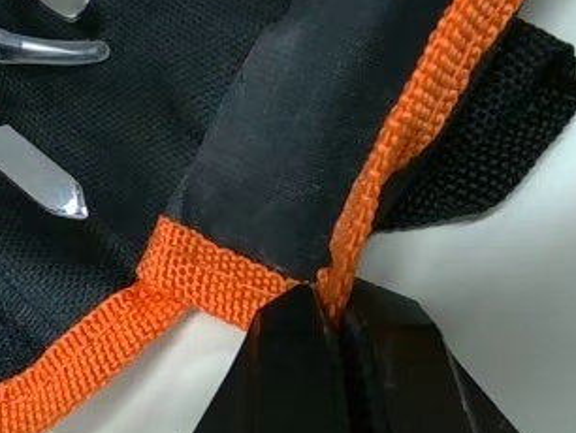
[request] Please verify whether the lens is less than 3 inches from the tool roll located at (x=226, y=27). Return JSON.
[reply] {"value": false}
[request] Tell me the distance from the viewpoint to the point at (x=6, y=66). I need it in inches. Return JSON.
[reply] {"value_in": 5.1}
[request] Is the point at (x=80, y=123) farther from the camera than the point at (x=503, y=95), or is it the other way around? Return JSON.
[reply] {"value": "point at (x=80, y=123)"}
